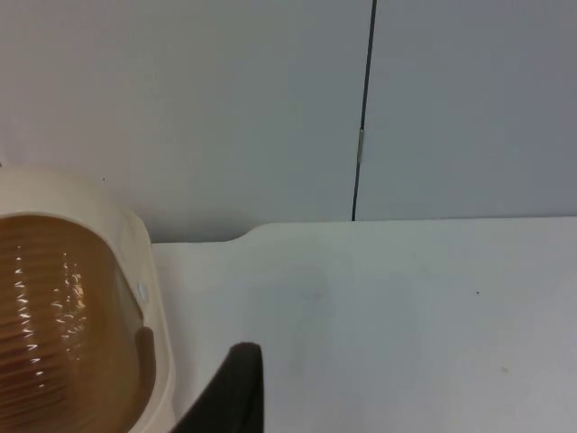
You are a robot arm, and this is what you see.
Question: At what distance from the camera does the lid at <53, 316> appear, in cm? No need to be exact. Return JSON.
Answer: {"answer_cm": 37}

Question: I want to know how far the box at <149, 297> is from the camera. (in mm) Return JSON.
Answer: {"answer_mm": 440}

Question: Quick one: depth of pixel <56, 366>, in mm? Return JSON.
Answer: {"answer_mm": 366}

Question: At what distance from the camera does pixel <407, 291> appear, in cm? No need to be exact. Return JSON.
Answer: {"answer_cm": 62}

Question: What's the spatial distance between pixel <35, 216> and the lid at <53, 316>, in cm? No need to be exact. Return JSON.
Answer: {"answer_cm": 7}

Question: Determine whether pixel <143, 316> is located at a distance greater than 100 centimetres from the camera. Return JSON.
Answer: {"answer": false}

